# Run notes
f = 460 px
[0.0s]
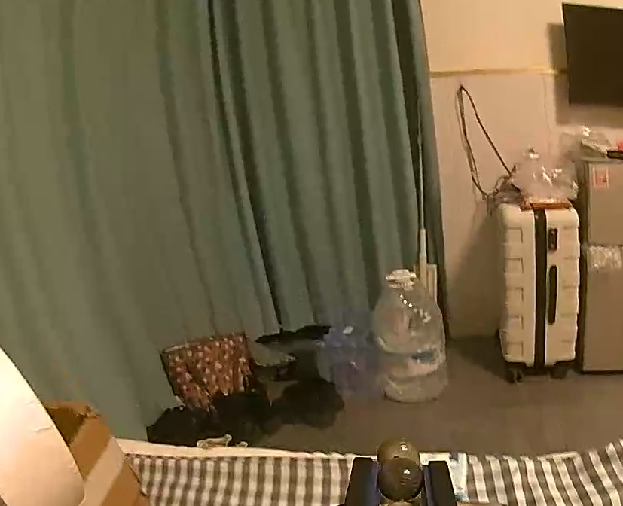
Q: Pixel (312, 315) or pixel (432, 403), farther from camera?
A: Pixel (312, 315).
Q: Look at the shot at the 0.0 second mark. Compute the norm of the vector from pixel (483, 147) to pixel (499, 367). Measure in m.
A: 0.85 m.
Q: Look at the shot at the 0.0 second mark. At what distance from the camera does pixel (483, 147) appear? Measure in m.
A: 1.68 m.
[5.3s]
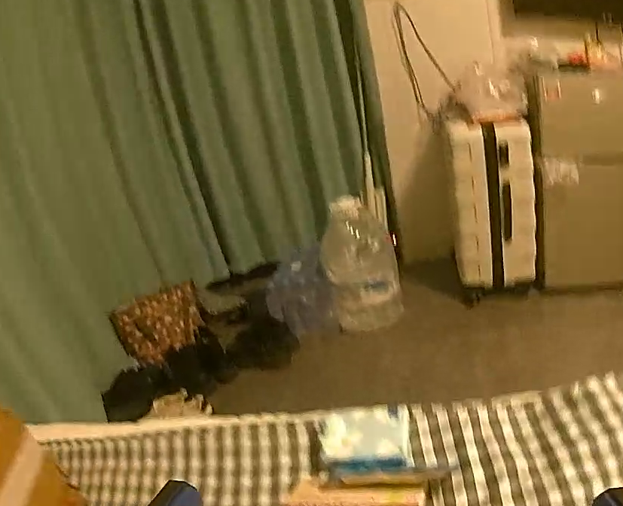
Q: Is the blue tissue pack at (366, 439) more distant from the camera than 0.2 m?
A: Yes.
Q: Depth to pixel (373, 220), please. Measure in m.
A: 1.45 m.
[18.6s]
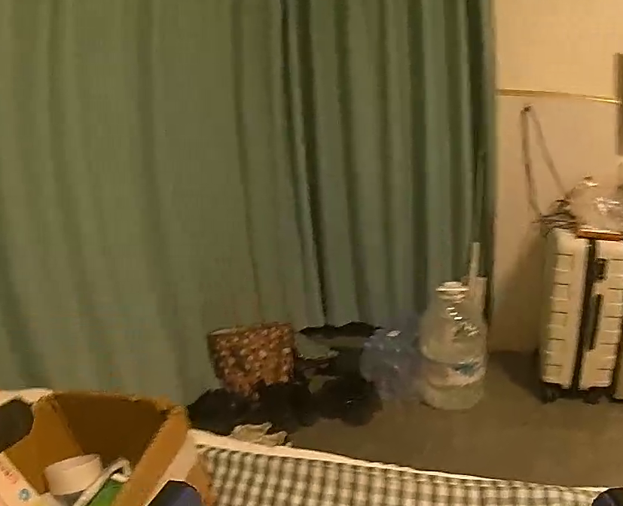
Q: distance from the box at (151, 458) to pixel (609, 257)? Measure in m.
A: 1.39 m.
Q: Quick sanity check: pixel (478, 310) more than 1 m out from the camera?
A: Yes.
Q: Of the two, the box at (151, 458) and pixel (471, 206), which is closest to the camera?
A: The box at (151, 458).
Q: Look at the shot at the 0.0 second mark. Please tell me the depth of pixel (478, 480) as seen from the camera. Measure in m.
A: 0.38 m.
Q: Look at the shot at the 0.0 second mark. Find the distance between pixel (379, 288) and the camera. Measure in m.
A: 1.99 m.
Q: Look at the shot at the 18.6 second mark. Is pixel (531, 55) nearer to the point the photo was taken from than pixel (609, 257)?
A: No.
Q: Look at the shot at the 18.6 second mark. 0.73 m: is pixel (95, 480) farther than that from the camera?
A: No.
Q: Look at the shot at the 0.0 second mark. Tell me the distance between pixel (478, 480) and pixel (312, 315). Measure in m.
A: 1.80 m.
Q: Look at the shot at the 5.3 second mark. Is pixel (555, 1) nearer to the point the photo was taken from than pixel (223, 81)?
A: Yes.
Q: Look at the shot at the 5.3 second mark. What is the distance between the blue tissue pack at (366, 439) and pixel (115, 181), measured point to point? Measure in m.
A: 1.50 m.
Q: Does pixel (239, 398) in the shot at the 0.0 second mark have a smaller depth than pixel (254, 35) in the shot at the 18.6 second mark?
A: Yes.
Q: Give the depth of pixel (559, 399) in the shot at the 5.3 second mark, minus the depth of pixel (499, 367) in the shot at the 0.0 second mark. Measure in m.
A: -1.24 m.
